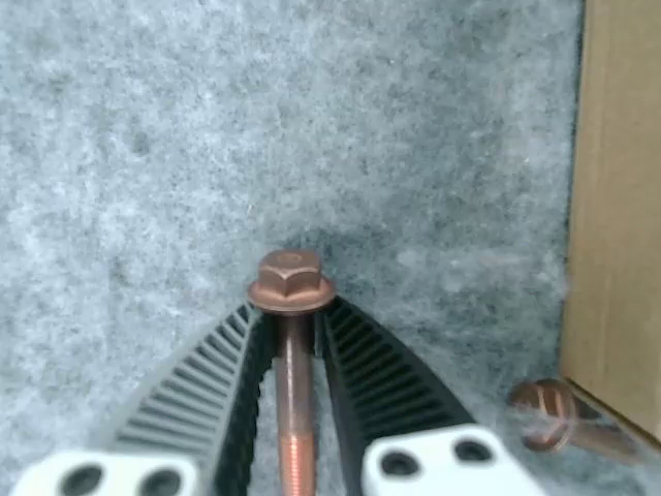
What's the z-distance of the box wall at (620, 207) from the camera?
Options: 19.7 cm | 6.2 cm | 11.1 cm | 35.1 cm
11.1 cm
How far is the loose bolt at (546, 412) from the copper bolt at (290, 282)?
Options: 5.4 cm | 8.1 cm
8.1 cm
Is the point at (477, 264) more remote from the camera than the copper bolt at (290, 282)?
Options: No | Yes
Yes
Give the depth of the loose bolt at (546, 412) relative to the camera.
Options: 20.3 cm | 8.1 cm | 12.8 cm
12.8 cm
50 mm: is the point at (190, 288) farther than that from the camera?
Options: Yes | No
Yes
